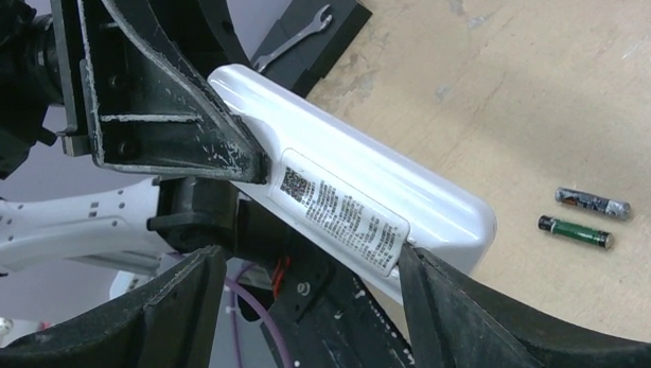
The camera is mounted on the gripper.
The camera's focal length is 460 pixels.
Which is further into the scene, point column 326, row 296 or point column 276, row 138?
point column 326, row 296
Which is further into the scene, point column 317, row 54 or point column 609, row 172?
point column 317, row 54
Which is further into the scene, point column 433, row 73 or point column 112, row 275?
point column 112, row 275
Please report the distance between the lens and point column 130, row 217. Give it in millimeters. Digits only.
429
